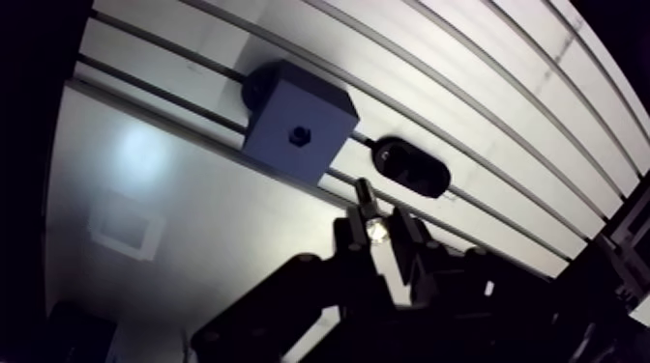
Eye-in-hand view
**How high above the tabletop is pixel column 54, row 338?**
about 0.071 metres

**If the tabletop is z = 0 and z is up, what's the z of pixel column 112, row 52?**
about 0.000 metres

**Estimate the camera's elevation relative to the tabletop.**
about 0.352 metres

